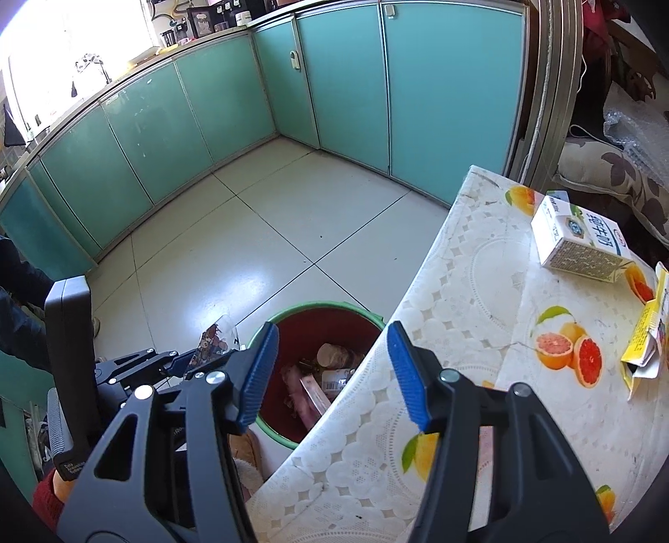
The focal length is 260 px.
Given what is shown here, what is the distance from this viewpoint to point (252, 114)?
1229mm

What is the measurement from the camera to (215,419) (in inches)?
2.18

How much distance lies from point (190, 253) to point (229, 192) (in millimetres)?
369

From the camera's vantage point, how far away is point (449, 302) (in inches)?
6.39

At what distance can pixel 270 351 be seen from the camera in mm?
102

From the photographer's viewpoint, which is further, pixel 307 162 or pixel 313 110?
pixel 307 162

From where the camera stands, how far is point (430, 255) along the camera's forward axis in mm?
188

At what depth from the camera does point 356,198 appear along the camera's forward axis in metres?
0.95

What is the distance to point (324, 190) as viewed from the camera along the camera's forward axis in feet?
3.30

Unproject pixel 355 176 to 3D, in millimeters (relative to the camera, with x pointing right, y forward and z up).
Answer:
(92, 1035, 355)

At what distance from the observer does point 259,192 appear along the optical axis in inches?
42.27

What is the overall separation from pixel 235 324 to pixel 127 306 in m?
0.58

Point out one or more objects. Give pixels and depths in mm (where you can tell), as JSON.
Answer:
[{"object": "milk carton", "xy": [579, 244]}, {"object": "fruit-print tablecloth", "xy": [460, 293], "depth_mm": 165}]

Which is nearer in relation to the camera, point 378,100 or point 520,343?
point 520,343

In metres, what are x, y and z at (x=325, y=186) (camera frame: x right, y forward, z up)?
(-0.031, 1.028, 0.311)

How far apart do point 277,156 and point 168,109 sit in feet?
2.13

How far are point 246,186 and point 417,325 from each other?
1.14 m

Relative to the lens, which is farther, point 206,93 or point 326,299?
point 206,93
